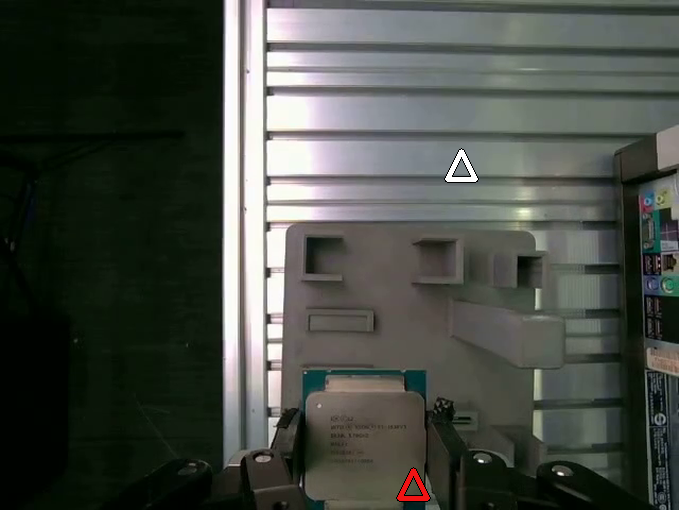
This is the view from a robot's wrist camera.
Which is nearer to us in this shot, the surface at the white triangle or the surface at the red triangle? the surface at the red triangle
